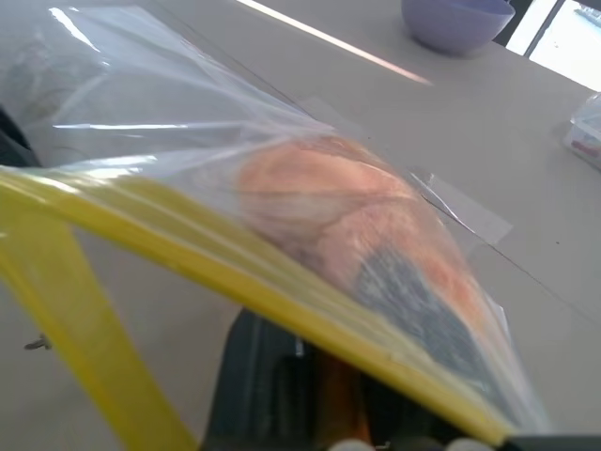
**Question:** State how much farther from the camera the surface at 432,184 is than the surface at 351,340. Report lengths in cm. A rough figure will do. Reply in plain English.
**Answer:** Just about 19 cm.

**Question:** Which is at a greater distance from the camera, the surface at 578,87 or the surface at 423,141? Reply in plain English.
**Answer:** the surface at 578,87

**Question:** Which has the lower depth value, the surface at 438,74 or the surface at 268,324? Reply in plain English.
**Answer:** Should be the surface at 268,324.

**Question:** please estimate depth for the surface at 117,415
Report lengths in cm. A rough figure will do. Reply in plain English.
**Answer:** 11 cm or so.

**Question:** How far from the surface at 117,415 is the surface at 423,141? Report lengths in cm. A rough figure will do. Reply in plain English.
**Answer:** Approximately 27 cm.

